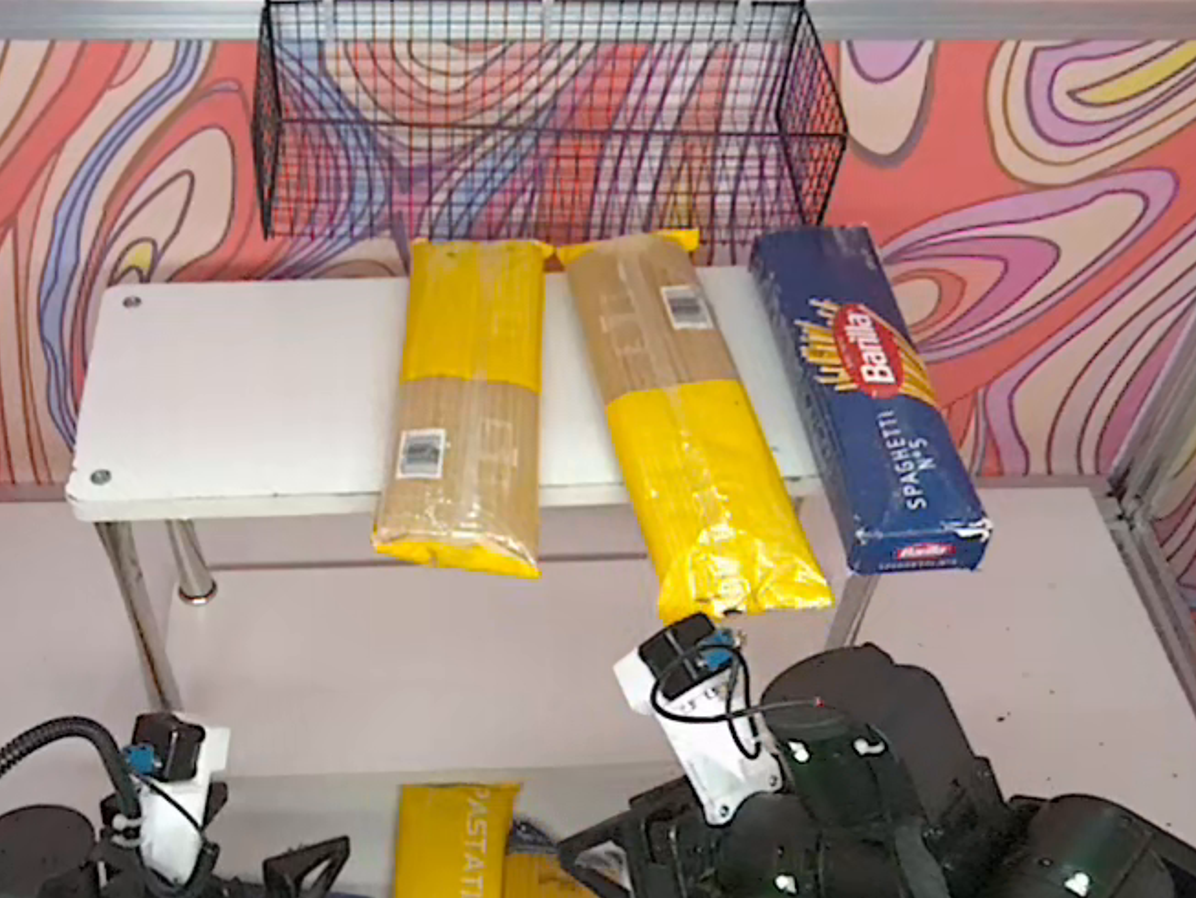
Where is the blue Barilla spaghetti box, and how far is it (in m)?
(909, 504), 0.690 m
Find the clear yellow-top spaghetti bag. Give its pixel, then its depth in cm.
(466, 492), 72.4 cm
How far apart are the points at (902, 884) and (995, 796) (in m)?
0.057
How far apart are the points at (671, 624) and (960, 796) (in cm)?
15.3
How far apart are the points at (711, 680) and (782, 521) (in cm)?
12.9
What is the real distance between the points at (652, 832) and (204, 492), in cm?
31.4
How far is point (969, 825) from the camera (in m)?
0.536
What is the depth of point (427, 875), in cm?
96.8
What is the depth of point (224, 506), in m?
0.748
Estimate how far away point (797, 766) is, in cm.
54.5
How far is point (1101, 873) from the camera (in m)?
0.499
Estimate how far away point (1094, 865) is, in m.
0.518
